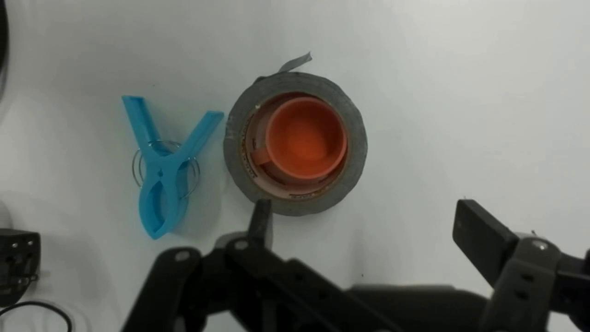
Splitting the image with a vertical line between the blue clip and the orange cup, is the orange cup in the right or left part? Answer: Right.
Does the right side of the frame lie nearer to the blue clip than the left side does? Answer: No.
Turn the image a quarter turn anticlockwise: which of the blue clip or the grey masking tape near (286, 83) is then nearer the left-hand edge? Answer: The grey masking tape.
